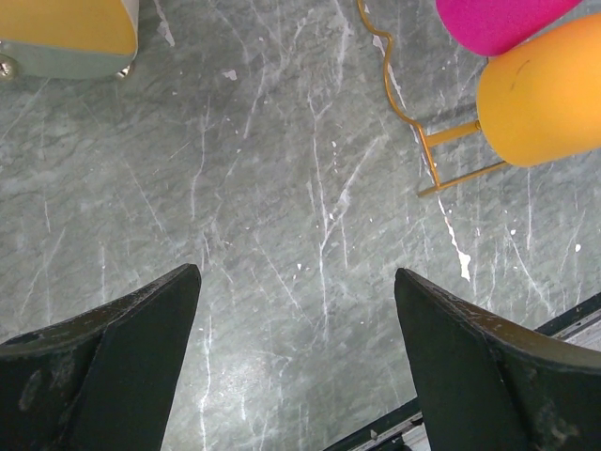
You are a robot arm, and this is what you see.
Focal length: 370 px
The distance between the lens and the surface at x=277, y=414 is 414 mm.
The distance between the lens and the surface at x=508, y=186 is 472 mm.
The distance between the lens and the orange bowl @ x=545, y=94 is 214 mm.
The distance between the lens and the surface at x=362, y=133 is 430 mm.
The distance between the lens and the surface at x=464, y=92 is 457 mm.
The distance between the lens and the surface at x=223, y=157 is 397 mm.
